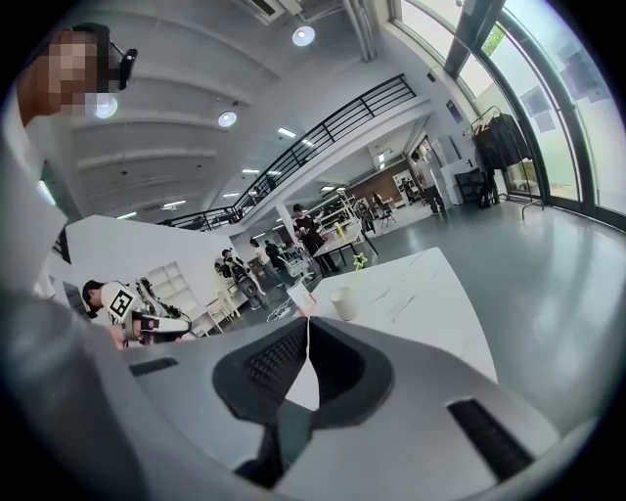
**Question:** Which is nearer in depth, pixel (214, 265) or pixel (307, 179)?
**Answer:** Pixel (214, 265)

**Question:** Find the depth of the cup.
**Answer:** 1.6 feet

